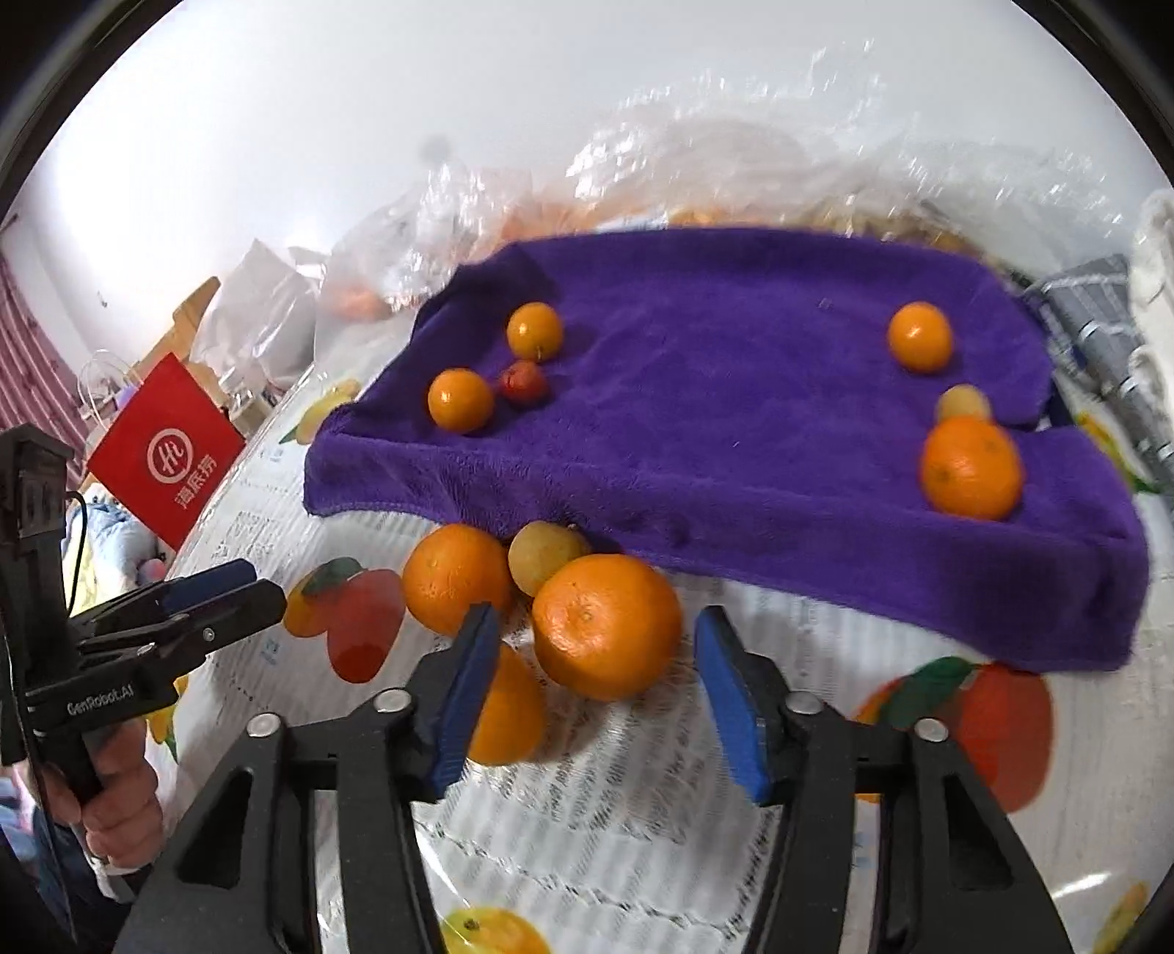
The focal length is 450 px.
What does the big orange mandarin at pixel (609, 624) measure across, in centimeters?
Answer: 4.0 cm
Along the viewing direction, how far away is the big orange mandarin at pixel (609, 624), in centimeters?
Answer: 10.9 cm
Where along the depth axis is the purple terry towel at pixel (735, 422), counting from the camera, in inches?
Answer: 7.0 in
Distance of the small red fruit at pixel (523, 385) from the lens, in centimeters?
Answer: 20.5 cm
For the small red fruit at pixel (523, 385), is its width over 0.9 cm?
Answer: yes
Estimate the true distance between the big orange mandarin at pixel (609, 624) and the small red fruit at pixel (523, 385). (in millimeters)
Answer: 133 mm
